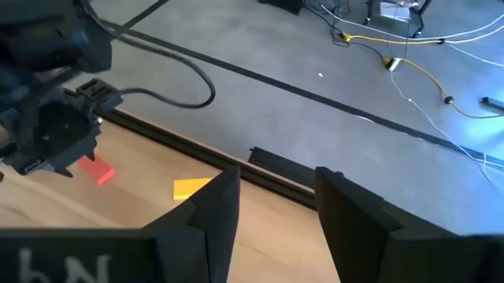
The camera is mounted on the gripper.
end effector tip to the yellow block at <186, 187> distance: 326 mm
tool tip to the red block at <98, 169> along axis: 269 mm
the red block at <98, 169> lateral side: left
